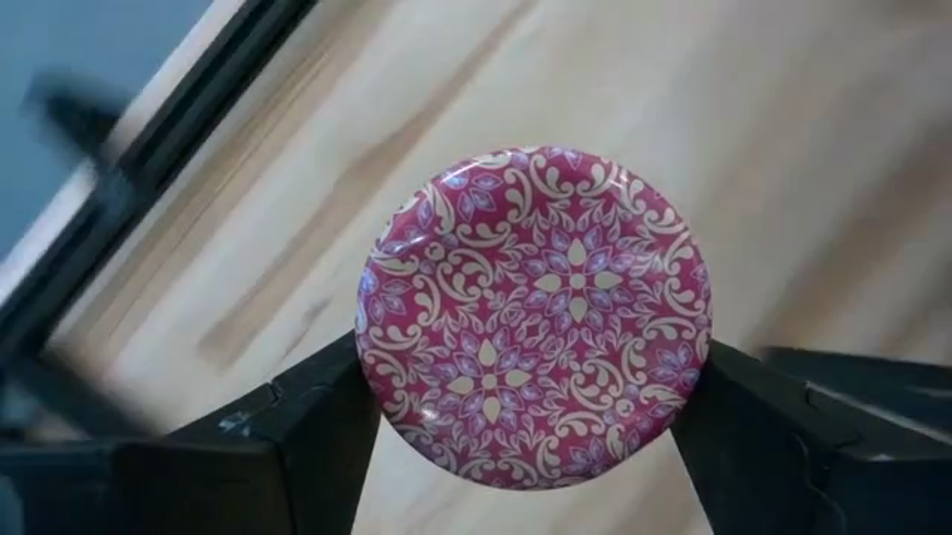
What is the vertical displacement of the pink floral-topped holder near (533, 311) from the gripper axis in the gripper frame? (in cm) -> up: 2.3 centimetres
